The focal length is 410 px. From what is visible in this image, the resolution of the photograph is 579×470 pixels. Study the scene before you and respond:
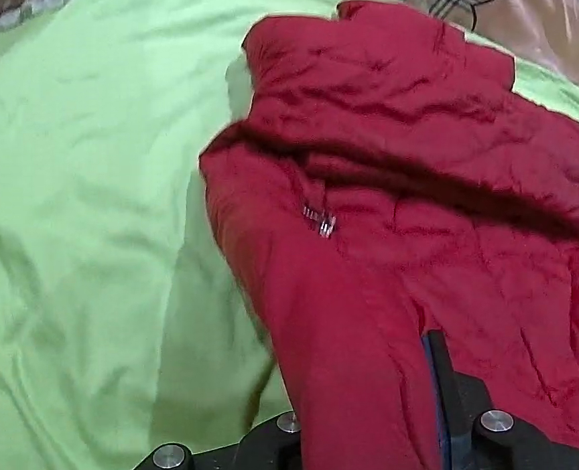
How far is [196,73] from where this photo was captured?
0.387 meters

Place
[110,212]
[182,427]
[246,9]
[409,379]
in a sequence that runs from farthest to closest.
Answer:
[246,9]
[110,212]
[182,427]
[409,379]

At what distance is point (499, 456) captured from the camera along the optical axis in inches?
2.54

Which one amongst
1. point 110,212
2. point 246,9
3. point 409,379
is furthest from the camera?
point 246,9

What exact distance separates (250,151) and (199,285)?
9.3cm

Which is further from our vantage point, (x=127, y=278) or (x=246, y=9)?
(x=246, y=9)

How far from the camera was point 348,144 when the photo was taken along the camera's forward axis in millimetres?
265

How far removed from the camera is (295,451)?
3.08 inches

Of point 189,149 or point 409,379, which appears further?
point 189,149

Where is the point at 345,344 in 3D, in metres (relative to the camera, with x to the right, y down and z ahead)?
(0.012, 0.025, 0.094)

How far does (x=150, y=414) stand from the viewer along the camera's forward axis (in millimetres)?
199

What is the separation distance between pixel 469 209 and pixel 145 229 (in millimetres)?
233

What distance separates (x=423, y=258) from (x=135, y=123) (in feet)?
0.837

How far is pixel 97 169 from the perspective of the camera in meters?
0.290

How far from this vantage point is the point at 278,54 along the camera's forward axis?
29.7 centimetres

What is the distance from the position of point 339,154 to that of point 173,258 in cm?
12.7

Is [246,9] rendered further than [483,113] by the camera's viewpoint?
Yes

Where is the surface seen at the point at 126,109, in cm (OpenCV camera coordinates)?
(-14.9, -10.6, 33.7)

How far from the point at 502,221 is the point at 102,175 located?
30.8 cm

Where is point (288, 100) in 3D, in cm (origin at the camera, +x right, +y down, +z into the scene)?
(-0.3, -9.3, 27.9)

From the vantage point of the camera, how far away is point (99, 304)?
0.231 meters

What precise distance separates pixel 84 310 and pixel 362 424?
0.205m

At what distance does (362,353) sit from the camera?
0.091m
